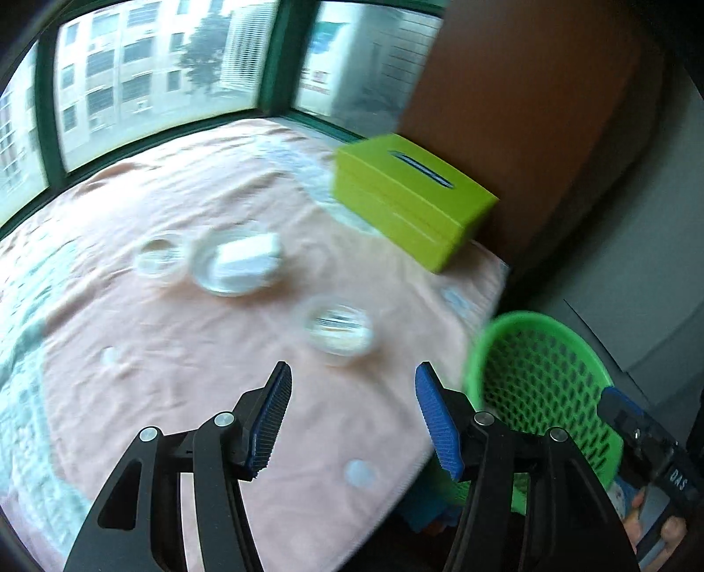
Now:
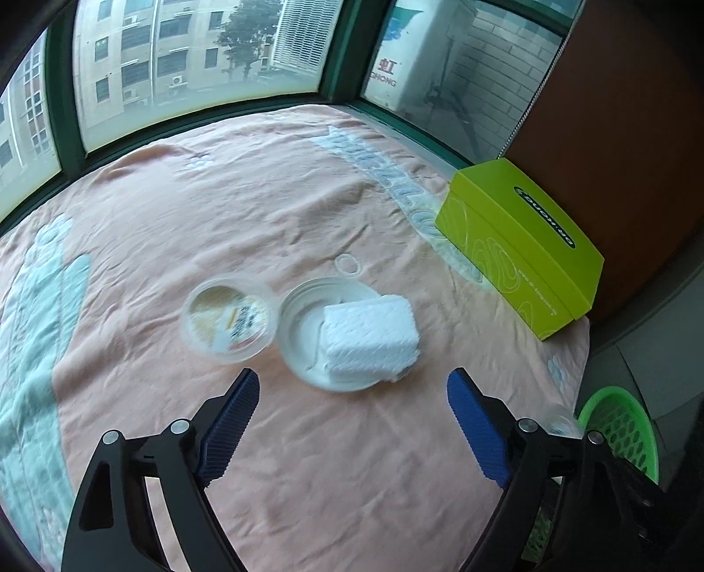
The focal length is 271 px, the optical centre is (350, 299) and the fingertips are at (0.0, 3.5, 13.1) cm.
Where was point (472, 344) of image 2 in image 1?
[350, 273]
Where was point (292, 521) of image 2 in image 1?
[190, 396]
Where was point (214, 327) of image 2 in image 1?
[150, 260]
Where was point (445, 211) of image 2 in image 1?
[339, 183]
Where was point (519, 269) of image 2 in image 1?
[396, 212]
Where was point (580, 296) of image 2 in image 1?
[451, 220]
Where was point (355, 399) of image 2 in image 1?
[244, 305]
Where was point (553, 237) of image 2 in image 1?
[427, 183]
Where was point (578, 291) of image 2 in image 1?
[448, 217]
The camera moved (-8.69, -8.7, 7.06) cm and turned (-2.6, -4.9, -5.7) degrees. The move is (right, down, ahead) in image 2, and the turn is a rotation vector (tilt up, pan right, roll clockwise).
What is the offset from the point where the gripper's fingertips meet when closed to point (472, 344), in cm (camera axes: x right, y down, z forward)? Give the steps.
Same point in image 1: (350, 273)
Lens distortion: too large to triangulate
Depth by eye ~ 24.1 cm
Right of the camera ~ 11.8 cm
Down from the camera ~ 4.4 cm
From the fingertips = (right, down, depth) - fingertips = (11.8, 4.4, 24.1) - (0.0, 3.5, 13.1) = (11.8, 0.9, 11.0) cm
Between the fingers? no
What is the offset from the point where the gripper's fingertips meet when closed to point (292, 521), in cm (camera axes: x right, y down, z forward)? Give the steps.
Same point in image 1: (190, 396)
Lens distortion: too large to triangulate
Depth by eye ~ 13.1 cm
Right of the camera ~ -3.8 cm
Down from the camera ~ 14.6 cm
From the fingertips = (right, down, depth) - fingertips = (-3.8, 14.6, 13.1) - (0.0, 3.5, 13.1) = (-3.8, 11.1, 0.0) cm
Between the fingers? no
